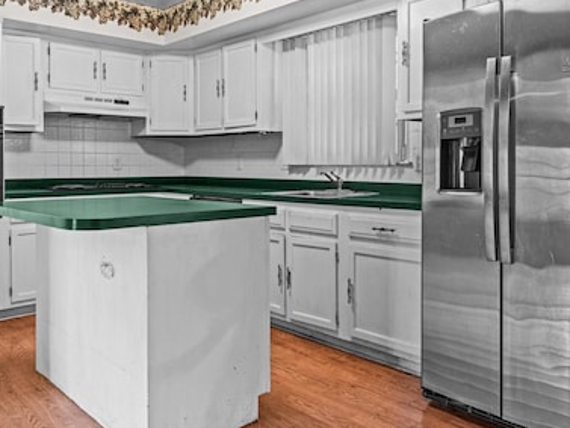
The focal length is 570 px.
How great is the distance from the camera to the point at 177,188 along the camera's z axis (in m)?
4.85

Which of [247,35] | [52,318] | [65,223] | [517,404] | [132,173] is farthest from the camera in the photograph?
[132,173]

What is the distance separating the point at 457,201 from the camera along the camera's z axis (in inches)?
97.9

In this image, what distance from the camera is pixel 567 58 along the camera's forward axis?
2129 mm

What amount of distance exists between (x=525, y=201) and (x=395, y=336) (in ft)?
3.96

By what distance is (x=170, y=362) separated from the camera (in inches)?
86.1

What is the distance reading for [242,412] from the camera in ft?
8.13

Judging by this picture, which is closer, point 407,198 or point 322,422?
point 322,422

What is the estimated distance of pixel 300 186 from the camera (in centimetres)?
451

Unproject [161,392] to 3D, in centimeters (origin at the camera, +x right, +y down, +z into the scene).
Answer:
(-47, 67, 217)

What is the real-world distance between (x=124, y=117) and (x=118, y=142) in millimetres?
284

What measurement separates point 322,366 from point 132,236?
1547 mm

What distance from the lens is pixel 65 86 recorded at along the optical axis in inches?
179

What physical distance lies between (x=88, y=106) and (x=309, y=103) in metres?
1.89

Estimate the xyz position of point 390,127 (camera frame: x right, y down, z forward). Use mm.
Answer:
(705, -581, 3797)

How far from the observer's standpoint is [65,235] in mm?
2707

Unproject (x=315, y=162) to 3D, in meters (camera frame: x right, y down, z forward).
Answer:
(0.23, -0.40, 4.31)

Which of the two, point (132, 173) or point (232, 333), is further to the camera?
point (132, 173)

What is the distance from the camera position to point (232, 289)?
2.38 m

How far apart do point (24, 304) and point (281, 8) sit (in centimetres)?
287

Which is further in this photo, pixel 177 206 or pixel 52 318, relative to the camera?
pixel 52 318

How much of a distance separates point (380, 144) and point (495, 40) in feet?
5.21

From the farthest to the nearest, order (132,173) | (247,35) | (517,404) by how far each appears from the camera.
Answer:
(132,173) → (247,35) → (517,404)
